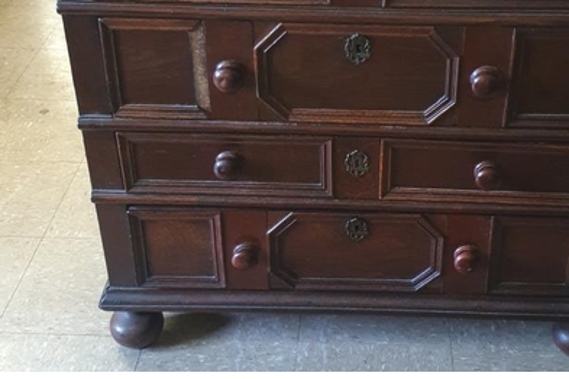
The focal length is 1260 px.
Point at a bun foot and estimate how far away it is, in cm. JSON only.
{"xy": [135, 327], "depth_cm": 236.6}
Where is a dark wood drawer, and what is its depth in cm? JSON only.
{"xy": [374, 74], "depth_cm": 211.4}
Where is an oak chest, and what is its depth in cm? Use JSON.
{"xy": [364, 48], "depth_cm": 208.6}
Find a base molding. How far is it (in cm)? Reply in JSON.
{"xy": [361, 304], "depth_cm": 233.6}
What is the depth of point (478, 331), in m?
2.446
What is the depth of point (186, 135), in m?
2.178
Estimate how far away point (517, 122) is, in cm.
214.5
